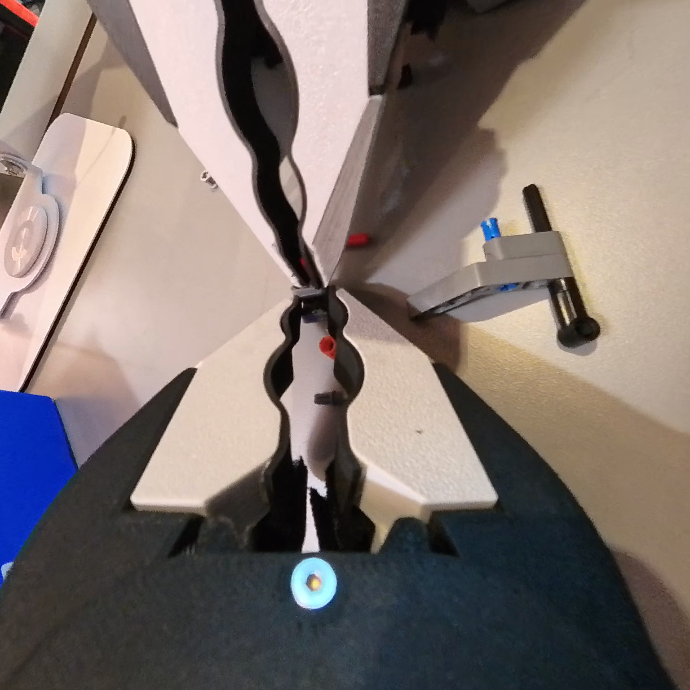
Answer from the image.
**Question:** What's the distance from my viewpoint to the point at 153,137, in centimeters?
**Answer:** Depth: 23.6 cm.

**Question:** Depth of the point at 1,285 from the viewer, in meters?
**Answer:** The depth is 0.289 m.

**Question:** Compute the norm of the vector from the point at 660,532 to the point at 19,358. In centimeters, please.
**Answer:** Approximately 36.6 cm.

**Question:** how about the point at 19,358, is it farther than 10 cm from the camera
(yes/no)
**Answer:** yes

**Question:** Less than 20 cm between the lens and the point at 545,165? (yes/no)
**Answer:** yes

